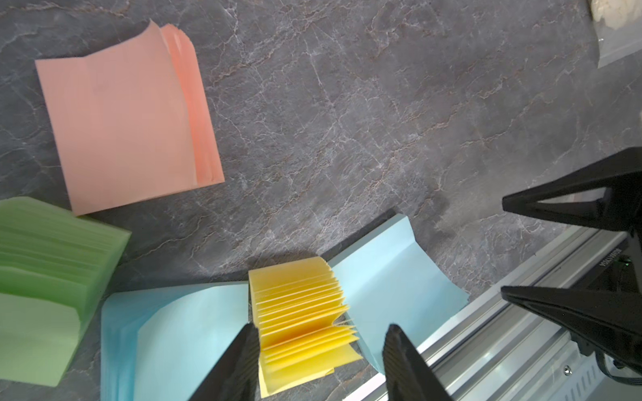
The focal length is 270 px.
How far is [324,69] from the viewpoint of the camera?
20.0cm

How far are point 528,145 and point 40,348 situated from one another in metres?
0.409

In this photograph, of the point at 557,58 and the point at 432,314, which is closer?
the point at 432,314

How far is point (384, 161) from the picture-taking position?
0.222m

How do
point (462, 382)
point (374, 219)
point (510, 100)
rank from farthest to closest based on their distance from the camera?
point (510, 100), point (462, 382), point (374, 219)

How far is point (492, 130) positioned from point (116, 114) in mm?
307

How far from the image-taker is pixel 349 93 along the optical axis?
0.208 meters

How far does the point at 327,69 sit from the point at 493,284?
247 millimetres

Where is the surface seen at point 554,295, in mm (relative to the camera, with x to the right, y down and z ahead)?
(146, 55, 175)

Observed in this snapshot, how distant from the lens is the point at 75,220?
0.135m

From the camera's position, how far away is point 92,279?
0.116 metres

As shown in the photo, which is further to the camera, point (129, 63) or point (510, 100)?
point (510, 100)

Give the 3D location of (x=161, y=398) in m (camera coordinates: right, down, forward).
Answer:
(-0.077, 0.089, 0.134)

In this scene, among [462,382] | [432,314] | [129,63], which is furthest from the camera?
[462,382]

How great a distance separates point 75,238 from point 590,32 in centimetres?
54.2

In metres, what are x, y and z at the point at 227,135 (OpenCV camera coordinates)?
(-0.061, -0.040, 0.175)

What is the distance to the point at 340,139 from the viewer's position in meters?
0.206

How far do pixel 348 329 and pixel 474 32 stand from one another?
0.277 m

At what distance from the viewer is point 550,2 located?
0.991 ft

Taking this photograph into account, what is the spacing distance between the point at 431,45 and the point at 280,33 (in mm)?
139

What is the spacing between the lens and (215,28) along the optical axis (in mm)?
170

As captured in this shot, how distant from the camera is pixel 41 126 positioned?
0.140m

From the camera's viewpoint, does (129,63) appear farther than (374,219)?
No
